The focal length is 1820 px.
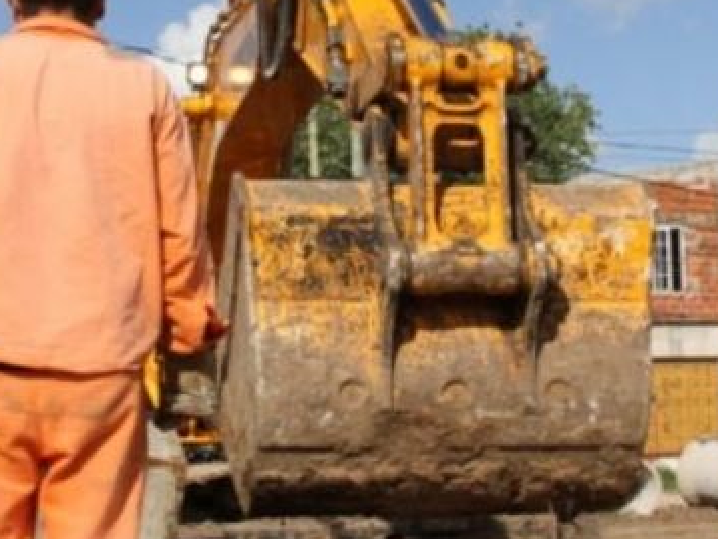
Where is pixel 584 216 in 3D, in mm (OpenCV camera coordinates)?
(695, -163, 5670)

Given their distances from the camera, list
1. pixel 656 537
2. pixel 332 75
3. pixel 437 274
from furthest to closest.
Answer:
pixel 656 537, pixel 332 75, pixel 437 274

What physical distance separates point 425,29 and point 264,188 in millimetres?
858

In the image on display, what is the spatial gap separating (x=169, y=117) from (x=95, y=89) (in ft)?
0.65

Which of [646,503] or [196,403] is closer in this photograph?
[196,403]

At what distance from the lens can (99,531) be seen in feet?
13.3

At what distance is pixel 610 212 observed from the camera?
224 inches

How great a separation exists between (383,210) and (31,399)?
176 cm

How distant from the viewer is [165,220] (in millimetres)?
4284

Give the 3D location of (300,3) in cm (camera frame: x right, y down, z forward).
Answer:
(-23, -105, 723)

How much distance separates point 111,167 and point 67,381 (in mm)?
511

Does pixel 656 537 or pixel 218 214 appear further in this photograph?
pixel 656 537

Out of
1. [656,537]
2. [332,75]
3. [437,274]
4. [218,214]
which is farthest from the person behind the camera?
[656,537]

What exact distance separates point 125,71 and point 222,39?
4507 mm

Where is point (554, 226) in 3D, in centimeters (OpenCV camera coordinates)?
(60, -13, 562)

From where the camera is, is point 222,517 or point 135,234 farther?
point 222,517

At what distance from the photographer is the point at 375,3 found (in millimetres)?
6401

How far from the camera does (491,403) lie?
543 cm

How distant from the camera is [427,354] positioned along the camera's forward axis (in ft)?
17.9

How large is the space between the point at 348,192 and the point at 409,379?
648 mm

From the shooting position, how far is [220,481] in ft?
24.6

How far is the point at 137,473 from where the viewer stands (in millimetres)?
4192

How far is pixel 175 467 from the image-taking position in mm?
7266
